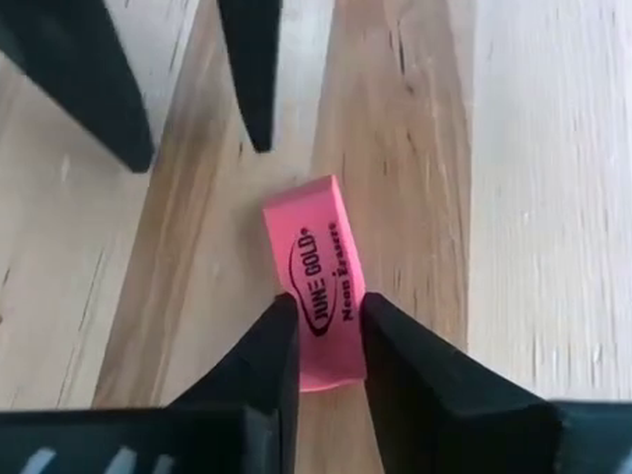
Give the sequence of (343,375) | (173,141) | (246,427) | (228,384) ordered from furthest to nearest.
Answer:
(173,141), (343,375), (228,384), (246,427)

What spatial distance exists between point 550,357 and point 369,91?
0.079m

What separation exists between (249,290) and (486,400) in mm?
61

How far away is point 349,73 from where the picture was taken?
0.125m

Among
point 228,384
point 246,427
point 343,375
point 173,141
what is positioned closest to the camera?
point 246,427

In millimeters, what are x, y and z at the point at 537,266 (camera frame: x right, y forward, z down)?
(52, 110, 7)

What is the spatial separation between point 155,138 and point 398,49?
2.81 inches

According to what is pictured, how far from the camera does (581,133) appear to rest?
0.120 metres

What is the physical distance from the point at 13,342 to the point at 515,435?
110 mm

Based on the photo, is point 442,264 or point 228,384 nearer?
point 228,384

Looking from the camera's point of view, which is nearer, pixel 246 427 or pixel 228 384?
pixel 246 427

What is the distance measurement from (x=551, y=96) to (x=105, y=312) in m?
0.127

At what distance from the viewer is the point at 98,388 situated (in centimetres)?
10.2

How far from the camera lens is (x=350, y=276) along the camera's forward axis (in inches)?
4.09

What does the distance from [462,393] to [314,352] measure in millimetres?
43

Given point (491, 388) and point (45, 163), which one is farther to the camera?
point (45, 163)

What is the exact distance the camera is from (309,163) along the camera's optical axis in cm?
11.8

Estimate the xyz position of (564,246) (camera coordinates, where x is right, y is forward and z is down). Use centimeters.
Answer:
(5.9, 11.1, 0.2)

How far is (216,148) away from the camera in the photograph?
119mm

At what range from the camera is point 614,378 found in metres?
0.103

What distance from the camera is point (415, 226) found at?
4.44 inches

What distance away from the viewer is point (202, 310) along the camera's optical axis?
0.106 metres

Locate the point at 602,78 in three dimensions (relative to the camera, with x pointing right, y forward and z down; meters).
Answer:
(0.076, 0.125, -0.042)
